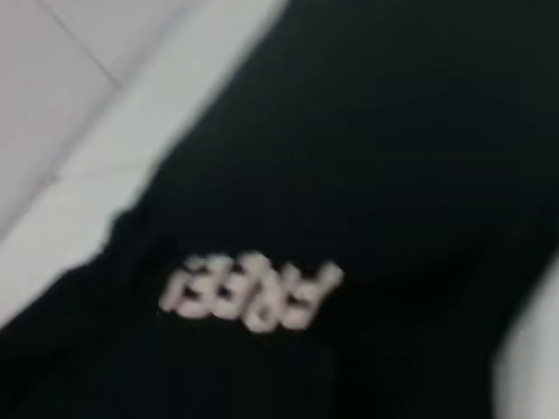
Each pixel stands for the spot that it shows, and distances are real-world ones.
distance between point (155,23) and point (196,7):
8.9 cm
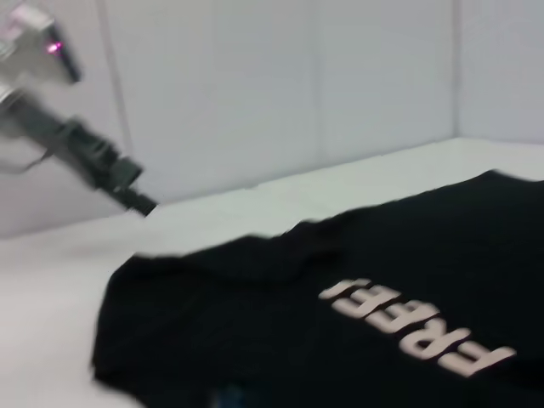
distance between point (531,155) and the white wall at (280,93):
49.9 cm
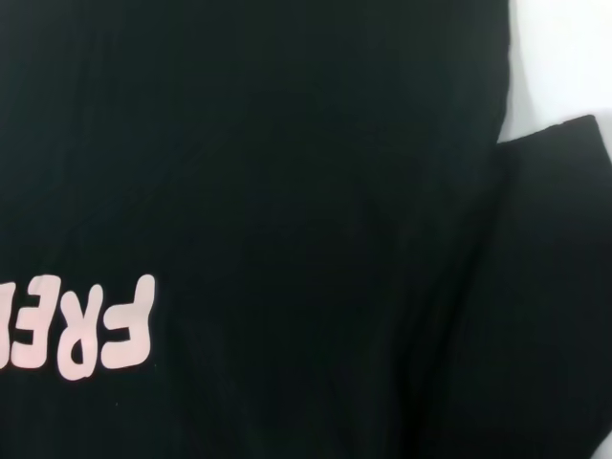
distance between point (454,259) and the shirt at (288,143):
10.9 cm
